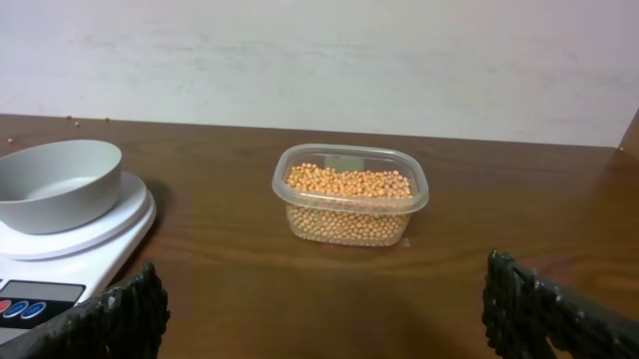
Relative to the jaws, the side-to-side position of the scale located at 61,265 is 226 millimeters to the left.
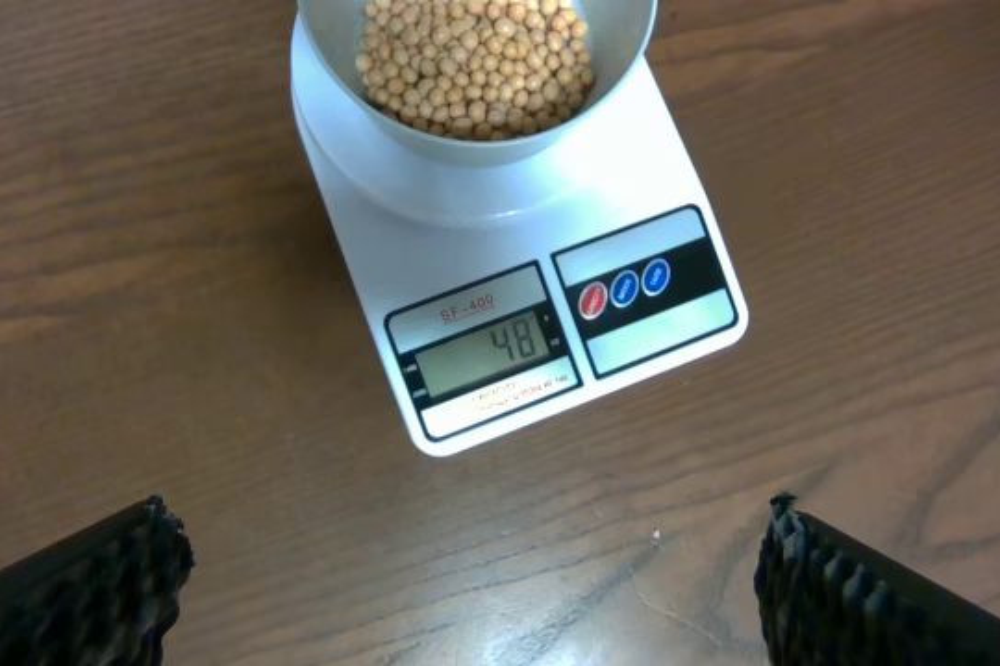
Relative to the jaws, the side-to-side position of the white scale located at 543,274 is 28 millimeters to the right.
